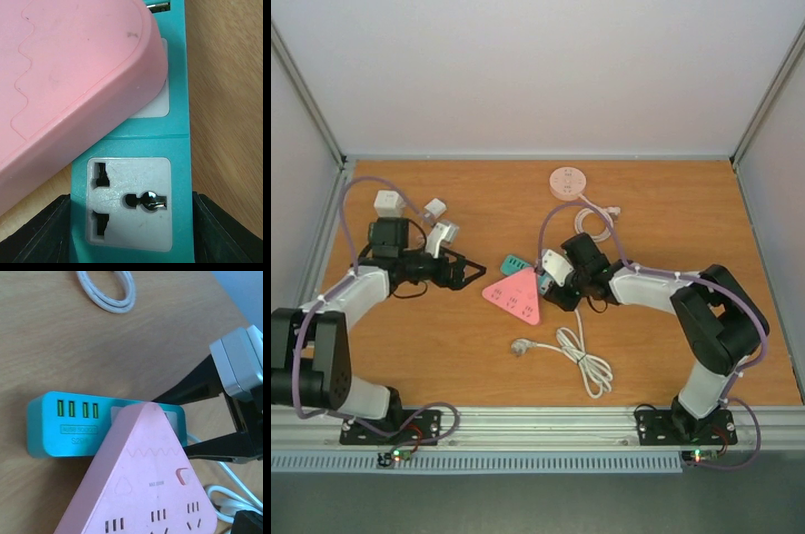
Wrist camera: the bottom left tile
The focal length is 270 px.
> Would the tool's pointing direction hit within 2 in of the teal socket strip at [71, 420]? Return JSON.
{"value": true}
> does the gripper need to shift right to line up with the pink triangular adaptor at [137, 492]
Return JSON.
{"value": true}
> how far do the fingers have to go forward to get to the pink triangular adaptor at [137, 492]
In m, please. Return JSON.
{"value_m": 0.080}
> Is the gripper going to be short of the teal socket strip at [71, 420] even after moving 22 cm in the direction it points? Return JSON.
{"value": false}
